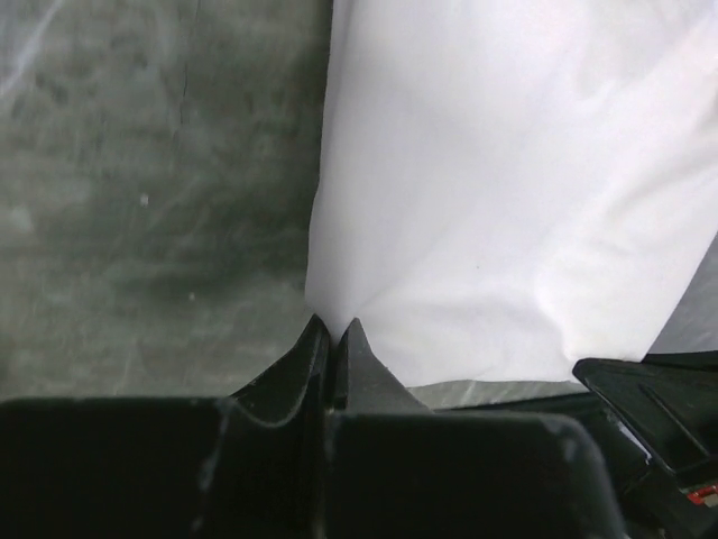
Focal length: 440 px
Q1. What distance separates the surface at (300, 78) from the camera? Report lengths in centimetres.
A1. Its depth is about 15 cm.

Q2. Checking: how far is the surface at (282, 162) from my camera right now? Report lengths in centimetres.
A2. 16 cm or so.

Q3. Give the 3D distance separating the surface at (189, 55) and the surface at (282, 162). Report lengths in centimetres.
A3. I'd say 5 cm.

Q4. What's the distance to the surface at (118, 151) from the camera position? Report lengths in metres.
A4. Roughly 0.13 m.

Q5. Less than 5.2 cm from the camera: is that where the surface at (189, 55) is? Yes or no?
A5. no

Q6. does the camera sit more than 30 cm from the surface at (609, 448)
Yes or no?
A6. yes

